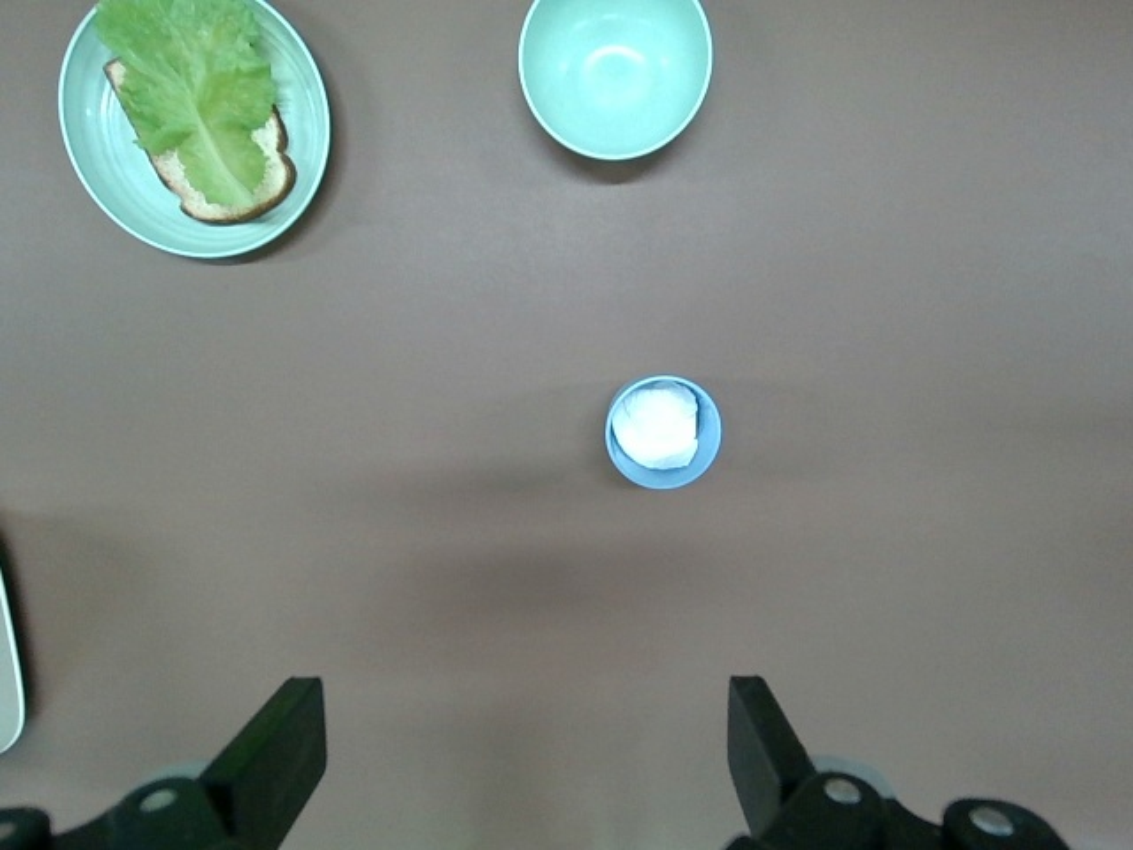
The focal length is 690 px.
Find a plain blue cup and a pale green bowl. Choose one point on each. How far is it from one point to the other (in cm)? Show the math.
Plain blue cup: pixel (710, 429), depth ~ 51.6 cm
Pale green bowl: pixel (615, 71), depth ~ 51.5 cm
Offset across the image ~ 27.9 cm
Depth offset = 51.6 - 51.5 = 0.1 cm
Straight-line distance = sqrt(offset across the image**2 + depth offset**2) = sqrt(27.9**2 + 0.1**2) = 27.9 cm
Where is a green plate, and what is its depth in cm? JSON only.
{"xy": [115, 172], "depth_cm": 52.3}
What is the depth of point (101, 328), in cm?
55.5
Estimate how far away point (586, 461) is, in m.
0.58
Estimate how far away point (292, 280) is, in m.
0.55
